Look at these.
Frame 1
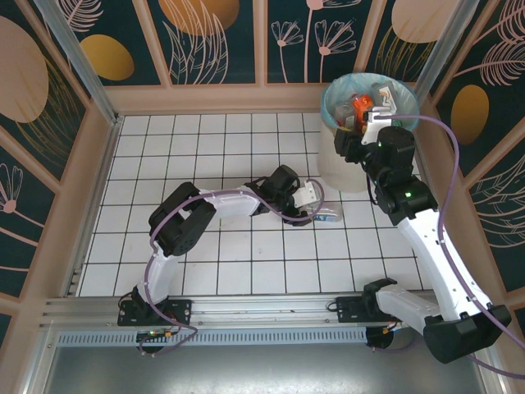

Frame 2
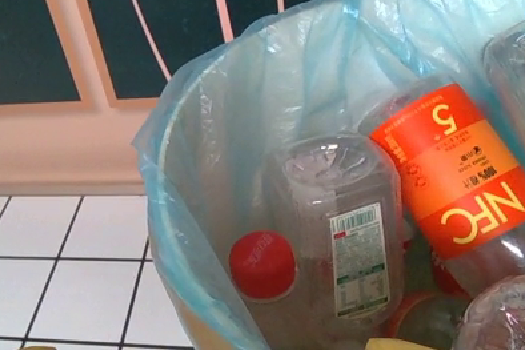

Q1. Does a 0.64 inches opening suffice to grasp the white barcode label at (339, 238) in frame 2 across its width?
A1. Nope

